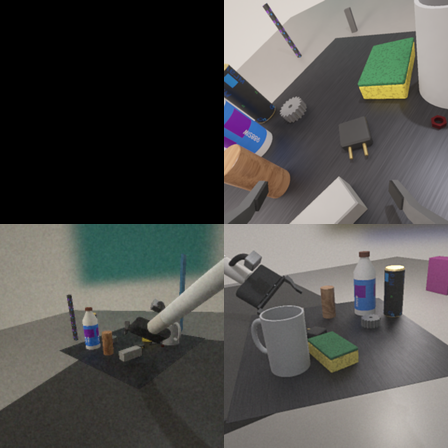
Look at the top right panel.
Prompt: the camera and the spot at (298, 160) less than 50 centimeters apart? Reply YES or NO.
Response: YES

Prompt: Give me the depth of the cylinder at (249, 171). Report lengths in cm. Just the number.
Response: 15.6

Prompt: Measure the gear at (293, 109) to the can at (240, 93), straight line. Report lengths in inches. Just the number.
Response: 4.2

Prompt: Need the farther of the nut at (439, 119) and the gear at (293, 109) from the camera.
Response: gear

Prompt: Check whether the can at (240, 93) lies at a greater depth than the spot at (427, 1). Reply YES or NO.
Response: YES

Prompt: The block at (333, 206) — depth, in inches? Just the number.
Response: 5.2

